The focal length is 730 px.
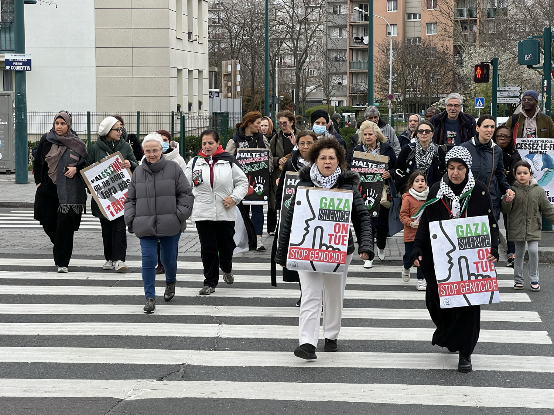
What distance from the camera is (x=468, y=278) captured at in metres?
5.87

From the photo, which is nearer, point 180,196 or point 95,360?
point 95,360

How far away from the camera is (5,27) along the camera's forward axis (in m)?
30.1

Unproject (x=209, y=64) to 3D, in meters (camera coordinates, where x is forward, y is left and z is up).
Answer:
(63.44, 5.83, 12.44)

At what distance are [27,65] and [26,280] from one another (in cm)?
1165

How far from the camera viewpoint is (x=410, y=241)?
893cm

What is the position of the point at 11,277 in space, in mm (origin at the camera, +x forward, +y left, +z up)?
(9570, 3465, -916)

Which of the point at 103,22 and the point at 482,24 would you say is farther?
the point at 482,24

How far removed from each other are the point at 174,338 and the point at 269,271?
340cm

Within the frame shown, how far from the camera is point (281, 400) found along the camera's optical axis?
5188 mm

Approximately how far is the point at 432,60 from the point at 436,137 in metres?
53.7

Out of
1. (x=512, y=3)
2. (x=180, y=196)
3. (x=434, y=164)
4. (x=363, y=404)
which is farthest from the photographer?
(x=512, y=3)

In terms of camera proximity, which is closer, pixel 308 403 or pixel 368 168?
pixel 308 403

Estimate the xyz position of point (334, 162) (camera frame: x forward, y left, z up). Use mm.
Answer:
(6160, -480, 382)

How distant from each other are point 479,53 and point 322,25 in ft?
76.5

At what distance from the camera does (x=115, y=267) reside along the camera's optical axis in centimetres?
1008

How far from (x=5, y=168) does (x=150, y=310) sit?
1764 centimetres

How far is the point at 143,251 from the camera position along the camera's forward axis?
25.3ft

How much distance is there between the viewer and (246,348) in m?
6.52

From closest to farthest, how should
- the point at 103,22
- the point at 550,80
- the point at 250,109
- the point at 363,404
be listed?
the point at 363,404 < the point at 550,80 < the point at 103,22 < the point at 250,109

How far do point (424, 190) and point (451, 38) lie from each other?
5586 cm

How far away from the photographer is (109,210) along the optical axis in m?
9.49

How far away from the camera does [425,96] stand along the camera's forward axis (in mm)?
62250
